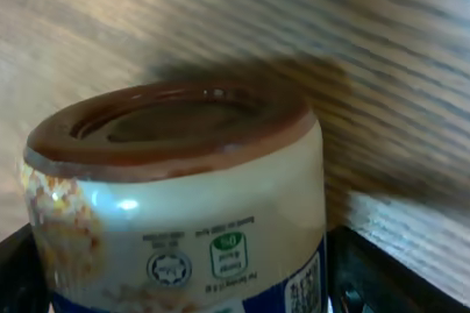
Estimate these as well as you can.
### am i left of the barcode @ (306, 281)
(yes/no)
yes

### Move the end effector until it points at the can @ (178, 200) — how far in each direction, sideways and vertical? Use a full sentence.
Aligning the claw with the can @ (178, 200) in the gripper's frame takes 3 millimeters left and 31 millimeters up.

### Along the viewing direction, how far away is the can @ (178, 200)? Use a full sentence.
The photo places the can @ (178, 200) at a depth of 62 millimeters.

